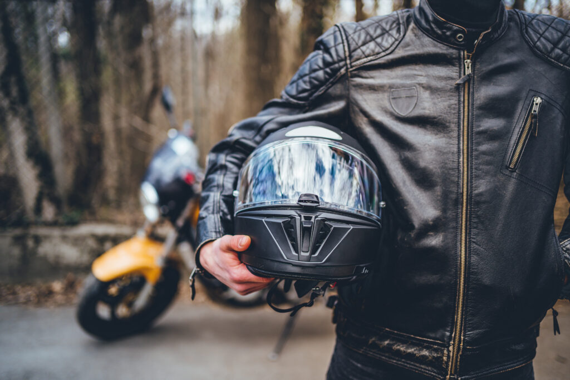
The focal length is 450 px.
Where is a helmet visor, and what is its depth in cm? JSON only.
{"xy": [309, 176], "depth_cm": 76.5}
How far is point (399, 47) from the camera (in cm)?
80.2
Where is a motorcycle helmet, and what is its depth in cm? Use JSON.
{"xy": [309, 206], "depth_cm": 73.5}
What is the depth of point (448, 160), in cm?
75.3
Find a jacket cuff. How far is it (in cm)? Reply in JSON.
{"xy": [197, 260], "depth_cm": 81.8}
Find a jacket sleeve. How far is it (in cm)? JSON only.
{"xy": [276, 114], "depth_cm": 86.7}
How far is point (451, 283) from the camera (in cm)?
74.3
